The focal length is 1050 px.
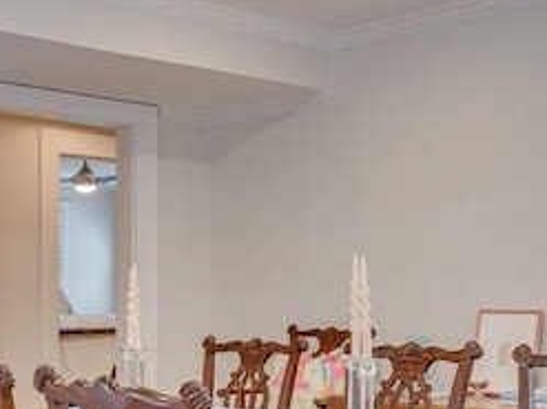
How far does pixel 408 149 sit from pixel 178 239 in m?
1.41

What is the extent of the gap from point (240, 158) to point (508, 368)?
1.96 metres

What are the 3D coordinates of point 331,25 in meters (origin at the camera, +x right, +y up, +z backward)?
(0.26, 0.83, -4.98)

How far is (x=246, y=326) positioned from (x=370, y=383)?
323 centimetres

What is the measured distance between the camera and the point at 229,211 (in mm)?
5701

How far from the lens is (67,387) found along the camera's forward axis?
178cm

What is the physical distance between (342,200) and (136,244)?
110cm

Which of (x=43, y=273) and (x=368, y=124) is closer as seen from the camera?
(x=368, y=124)

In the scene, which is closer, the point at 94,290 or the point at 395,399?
the point at 395,399

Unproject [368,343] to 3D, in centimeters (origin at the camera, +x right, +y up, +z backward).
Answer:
(21, -31, -233)

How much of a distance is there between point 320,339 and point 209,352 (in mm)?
793

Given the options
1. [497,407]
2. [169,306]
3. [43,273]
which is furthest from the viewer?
[43,273]

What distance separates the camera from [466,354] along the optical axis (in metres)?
3.02

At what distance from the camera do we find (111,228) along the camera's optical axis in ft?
33.2

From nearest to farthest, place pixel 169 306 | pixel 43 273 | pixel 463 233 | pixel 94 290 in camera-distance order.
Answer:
pixel 463 233
pixel 169 306
pixel 43 273
pixel 94 290

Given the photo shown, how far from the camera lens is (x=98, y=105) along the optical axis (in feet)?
17.4

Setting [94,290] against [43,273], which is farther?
[94,290]

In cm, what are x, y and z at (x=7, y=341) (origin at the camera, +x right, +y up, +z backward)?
(-172, -89, -667)

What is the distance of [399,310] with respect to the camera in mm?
4858

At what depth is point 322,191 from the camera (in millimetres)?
5239

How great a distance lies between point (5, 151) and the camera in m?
6.73

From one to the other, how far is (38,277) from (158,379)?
5.72ft

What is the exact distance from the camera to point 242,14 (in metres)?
4.75
